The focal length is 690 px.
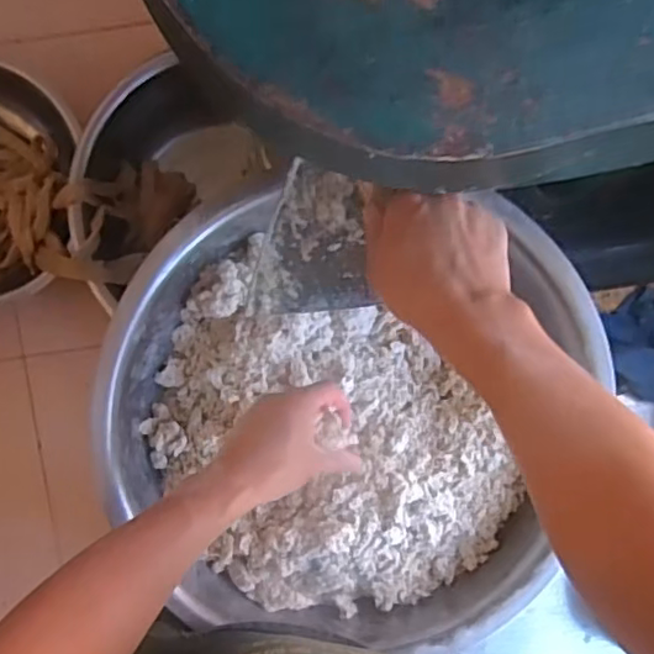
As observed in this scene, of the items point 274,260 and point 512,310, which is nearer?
point 512,310

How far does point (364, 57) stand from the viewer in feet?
0.97

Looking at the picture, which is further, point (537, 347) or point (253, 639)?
point (253, 639)

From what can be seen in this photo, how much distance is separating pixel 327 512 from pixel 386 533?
59 mm

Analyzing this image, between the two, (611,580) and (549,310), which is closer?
(611,580)

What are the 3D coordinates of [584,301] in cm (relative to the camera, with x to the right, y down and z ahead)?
(21.3, -1.3, 63.4)

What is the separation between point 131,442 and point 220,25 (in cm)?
42.2

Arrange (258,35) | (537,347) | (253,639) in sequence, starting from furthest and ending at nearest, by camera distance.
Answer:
(253,639), (537,347), (258,35)

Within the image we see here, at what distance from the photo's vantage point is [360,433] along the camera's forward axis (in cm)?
65.7

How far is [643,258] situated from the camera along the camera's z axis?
3.008 ft

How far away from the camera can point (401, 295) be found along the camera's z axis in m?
0.47

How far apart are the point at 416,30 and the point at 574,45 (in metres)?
0.06

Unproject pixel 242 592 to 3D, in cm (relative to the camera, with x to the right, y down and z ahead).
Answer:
(-8.3, 26.2, 63.7)

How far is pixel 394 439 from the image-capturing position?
0.65m

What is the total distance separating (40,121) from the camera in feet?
4.30

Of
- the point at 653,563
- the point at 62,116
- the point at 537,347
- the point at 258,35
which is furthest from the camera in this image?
the point at 62,116

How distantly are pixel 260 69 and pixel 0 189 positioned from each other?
122.7cm

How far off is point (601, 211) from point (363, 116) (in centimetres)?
69.7

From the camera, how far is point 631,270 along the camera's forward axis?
0.93 meters

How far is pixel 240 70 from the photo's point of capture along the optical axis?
0.949ft

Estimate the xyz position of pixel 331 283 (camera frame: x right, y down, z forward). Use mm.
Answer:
(0, -29, 568)

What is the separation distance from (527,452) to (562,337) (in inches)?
9.98

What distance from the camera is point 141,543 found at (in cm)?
44.2
